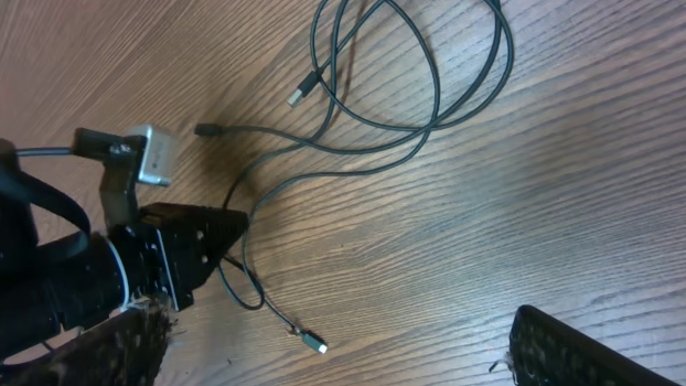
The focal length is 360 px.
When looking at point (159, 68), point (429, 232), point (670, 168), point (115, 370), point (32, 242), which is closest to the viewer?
point (115, 370)

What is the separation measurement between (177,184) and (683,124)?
44.6 centimetres

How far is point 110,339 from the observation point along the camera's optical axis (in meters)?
0.07

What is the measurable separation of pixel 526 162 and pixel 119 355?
262 mm

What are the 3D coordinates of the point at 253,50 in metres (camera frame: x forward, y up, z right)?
(0.325, 0.130, -0.082)

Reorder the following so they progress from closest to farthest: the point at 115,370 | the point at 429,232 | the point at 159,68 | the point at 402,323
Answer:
the point at 115,370, the point at 429,232, the point at 402,323, the point at 159,68

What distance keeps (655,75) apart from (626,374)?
233 millimetres

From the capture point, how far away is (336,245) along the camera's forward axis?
1.128 feet

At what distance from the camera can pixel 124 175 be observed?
247 mm

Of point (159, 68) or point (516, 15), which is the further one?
point (159, 68)

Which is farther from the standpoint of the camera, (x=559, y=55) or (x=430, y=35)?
(x=430, y=35)

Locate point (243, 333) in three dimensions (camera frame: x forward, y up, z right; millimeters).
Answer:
(435, -171, -121)

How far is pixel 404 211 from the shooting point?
306mm

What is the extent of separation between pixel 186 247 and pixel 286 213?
4.56 inches

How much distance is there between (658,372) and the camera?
0.847 ft

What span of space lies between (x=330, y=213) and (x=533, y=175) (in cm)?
17.3

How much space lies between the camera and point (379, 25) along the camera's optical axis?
273 mm

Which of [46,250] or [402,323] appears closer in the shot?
[46,250]

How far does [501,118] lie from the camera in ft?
0.84

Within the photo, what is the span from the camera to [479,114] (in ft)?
0.86

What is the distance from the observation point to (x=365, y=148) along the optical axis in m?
0.30

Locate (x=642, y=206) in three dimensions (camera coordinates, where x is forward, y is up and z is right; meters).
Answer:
(0.235, -0.009, 0.199)

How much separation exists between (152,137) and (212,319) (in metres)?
0.28
